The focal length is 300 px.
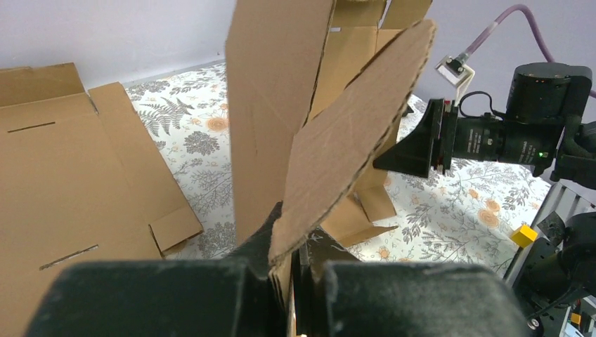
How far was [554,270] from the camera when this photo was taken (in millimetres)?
427

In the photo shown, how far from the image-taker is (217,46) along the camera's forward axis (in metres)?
0.718

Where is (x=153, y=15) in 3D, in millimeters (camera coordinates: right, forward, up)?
(-278, 570, 299)

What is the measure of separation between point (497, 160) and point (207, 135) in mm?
449

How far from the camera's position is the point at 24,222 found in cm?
37.6

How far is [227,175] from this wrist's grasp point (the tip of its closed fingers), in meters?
0.363

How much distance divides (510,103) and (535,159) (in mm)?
73

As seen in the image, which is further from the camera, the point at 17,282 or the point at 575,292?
the point at 575,292

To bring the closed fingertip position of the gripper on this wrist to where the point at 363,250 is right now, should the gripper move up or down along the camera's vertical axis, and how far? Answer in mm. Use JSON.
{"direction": "down", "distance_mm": 99}

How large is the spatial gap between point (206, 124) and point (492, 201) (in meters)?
0.567

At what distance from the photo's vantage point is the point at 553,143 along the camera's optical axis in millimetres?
333

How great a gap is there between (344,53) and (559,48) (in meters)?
0.539

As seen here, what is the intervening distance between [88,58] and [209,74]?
224mm

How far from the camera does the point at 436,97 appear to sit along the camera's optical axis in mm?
778

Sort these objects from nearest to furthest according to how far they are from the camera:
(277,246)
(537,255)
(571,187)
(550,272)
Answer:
(277,246)
(550,272)
(537,255)
(571,187)

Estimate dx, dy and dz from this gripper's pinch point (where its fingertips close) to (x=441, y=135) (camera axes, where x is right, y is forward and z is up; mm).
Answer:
(172, 211, 63)

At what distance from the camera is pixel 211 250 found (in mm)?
404

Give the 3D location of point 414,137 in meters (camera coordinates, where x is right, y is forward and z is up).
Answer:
(0.142, 0.372, 0.043)

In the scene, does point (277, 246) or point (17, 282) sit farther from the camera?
point (17, 282)

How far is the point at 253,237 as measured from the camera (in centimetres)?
9.6

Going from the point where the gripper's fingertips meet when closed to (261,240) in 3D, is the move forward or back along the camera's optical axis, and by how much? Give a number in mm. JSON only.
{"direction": "back", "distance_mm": 56}

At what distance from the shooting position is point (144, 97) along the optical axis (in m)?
0.580

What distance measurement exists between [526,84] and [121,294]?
1.298ft

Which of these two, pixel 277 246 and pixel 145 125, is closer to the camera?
pixel 277 246

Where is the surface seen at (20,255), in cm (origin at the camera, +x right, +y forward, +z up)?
(-32.8, 35.1, -9.8)

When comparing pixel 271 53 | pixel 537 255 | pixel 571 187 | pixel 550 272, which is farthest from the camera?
pixel 571 187

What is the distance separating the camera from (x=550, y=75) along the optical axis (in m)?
0.306
